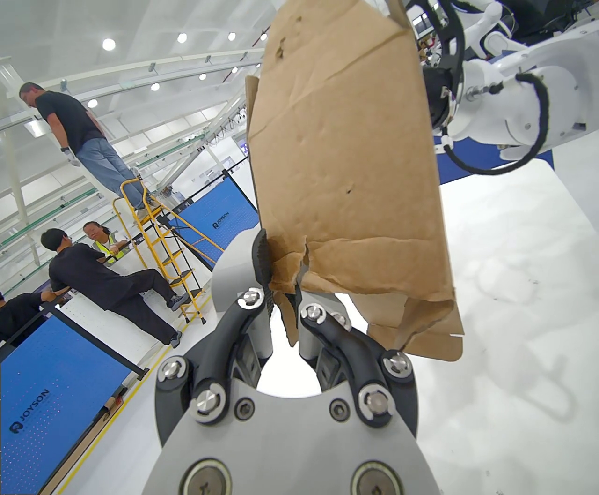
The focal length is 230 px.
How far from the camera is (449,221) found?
475mm

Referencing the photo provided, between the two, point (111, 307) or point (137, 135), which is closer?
point (111, 307)

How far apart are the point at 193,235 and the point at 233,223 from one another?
0.735 m

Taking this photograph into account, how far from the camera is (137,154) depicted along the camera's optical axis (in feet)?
16.988

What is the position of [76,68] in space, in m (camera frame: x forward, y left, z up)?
(3.135, 3.382, 2.916)

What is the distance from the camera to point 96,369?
203.1cm

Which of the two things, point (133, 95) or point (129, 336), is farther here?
point (133, 95)

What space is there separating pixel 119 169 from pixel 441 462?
9.882ft

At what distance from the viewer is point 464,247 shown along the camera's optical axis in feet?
1.315

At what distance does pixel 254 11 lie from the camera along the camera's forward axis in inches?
172.08

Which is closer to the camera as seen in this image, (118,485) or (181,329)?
(118,485)

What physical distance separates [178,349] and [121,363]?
58.6 centimetres

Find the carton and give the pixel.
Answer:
(346, 173)

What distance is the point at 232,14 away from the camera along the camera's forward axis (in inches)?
162.08

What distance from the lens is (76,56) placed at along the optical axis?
296.7 cm

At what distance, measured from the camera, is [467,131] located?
23.0 cm

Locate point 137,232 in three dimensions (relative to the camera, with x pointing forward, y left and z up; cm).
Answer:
(260.3, 182.2, 24.6)

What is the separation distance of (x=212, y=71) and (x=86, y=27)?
2.538 metres
